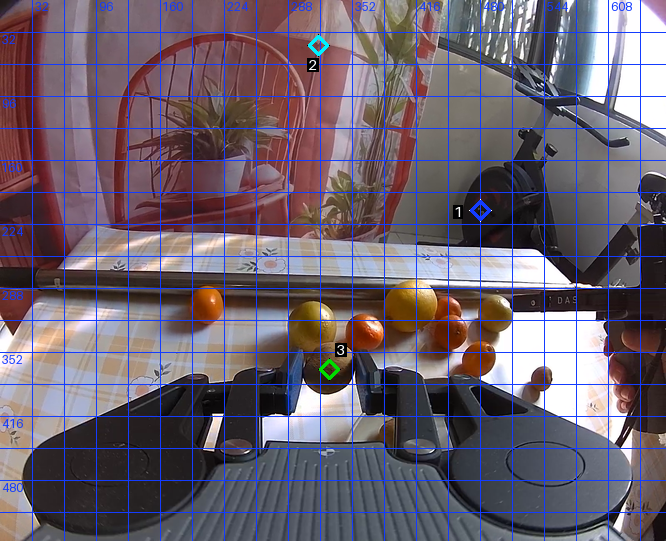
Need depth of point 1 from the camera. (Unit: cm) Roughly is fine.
130
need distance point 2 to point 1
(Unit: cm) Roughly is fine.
107
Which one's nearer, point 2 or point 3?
point 3
